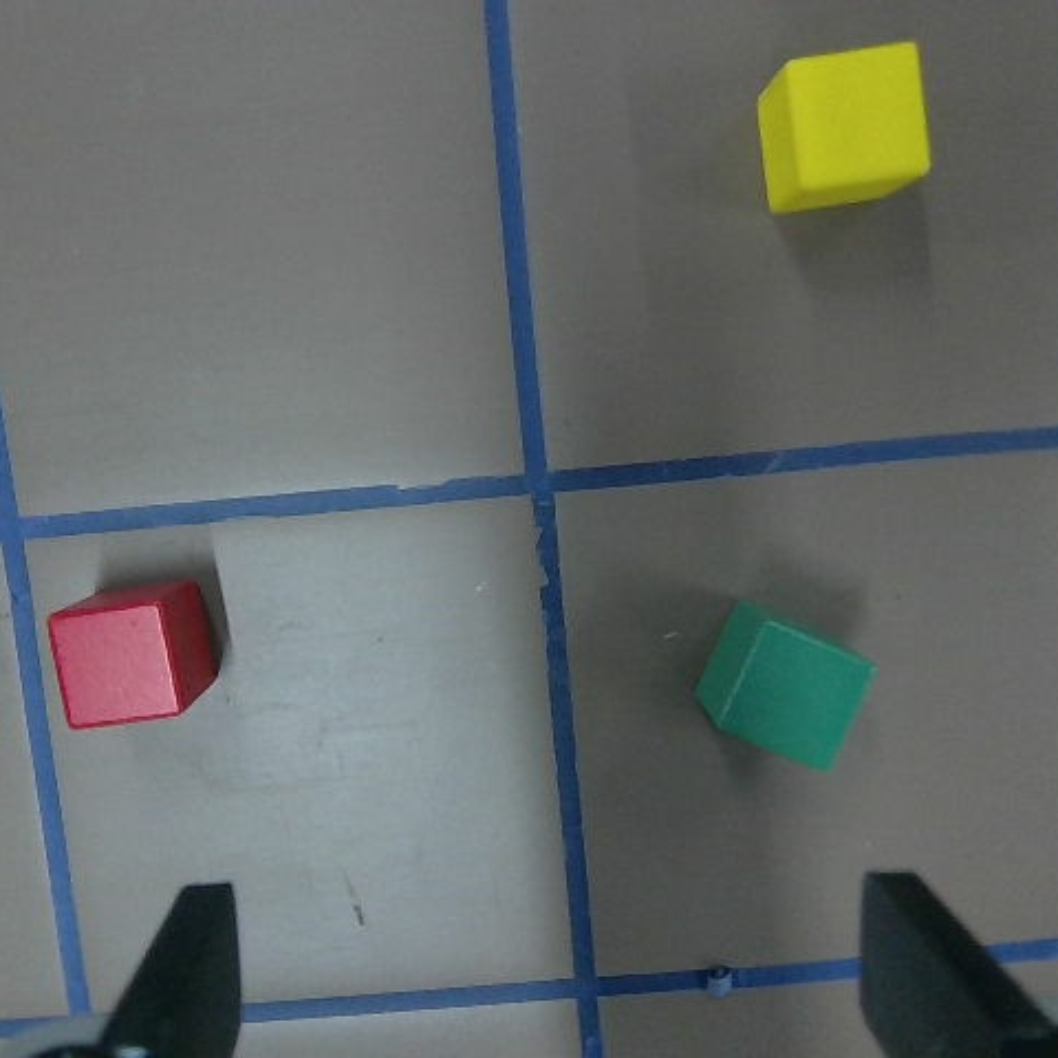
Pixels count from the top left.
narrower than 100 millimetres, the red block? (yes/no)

Yes

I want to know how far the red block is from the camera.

416 millimetres

